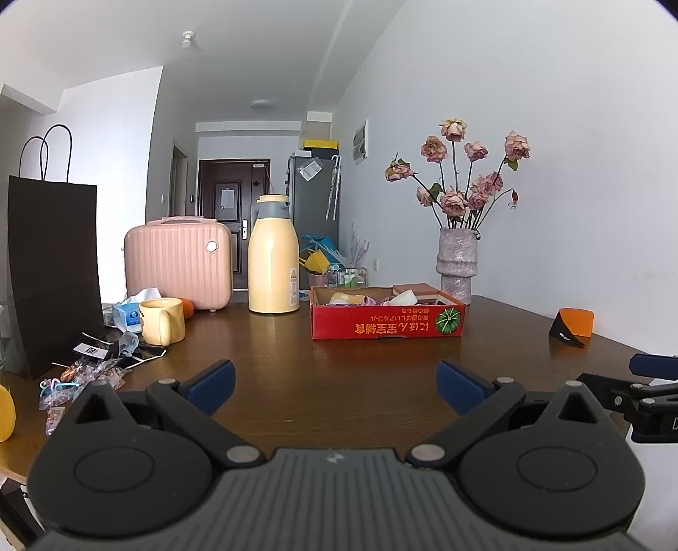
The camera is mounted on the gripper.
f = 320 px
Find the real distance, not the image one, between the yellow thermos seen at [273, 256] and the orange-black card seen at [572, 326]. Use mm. 759 millimeters.
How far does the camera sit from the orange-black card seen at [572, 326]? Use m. 0.59 meters.
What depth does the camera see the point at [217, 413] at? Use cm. 33 centimeters.
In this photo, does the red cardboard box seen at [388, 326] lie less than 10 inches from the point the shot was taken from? No.
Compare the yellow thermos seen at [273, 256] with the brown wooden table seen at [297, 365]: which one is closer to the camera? The brown wooden table.
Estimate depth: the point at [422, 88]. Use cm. 142 centimeters.
